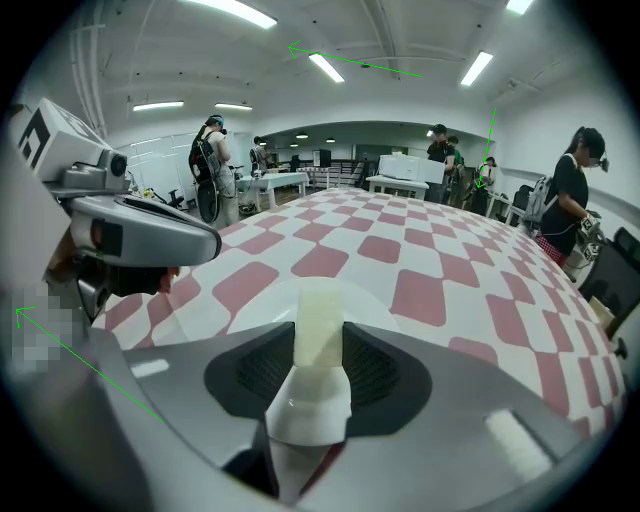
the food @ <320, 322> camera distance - 4.0 inches
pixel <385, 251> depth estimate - 9.7 inches
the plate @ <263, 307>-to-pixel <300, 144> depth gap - 182.2 inches
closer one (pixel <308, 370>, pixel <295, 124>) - Pixel <308, 370>
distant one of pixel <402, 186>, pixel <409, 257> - Pixel <402, 186>
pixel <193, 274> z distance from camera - 7.9 inches
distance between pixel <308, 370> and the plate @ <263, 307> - 3.0 inches
